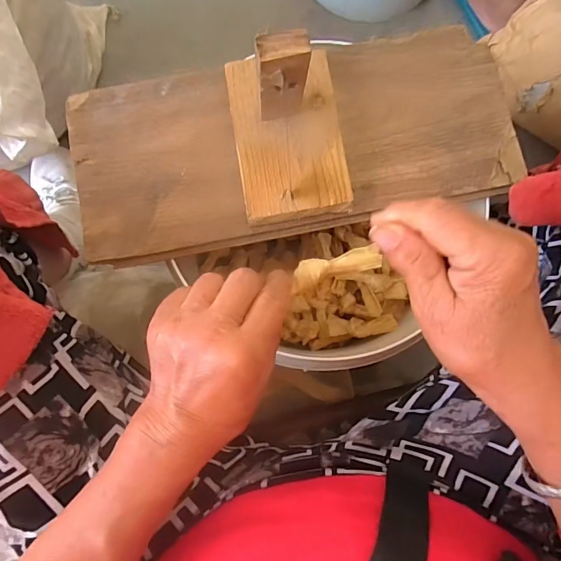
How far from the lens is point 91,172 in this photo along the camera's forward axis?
388 mm

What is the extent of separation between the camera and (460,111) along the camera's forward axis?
39.5cm

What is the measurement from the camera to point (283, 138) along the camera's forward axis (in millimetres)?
369

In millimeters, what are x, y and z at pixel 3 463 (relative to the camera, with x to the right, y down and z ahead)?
(-185, 122, 292)

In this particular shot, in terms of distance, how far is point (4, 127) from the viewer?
445 millimetres

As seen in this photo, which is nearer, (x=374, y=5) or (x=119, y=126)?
(x=119, y=126)

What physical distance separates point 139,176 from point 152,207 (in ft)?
0.104

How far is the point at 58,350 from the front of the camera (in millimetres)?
333

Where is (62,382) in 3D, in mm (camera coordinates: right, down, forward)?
(-162, 76, 326)

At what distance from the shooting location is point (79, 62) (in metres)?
0.644

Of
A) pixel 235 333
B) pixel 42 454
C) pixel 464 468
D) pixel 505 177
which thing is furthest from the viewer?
pixel 505 177

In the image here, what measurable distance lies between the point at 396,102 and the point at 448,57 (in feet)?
0.220

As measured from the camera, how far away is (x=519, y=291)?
215 millimetres

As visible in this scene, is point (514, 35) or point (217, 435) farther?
point (514, 35)

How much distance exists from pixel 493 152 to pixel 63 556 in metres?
0.438

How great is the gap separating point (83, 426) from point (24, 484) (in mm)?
49

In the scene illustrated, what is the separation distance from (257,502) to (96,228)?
257mm

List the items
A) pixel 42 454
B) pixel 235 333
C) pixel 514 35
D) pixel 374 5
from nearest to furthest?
pixel 235 333, pixel 42 454, pixel 514 35, pixel 374 5

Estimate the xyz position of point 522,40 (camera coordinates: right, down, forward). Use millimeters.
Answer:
(358, -354, 646)

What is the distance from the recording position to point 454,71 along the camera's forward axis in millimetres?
397

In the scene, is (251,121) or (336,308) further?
(336,308)

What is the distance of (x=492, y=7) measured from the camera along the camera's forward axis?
0.714m

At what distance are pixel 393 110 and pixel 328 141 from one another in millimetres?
73
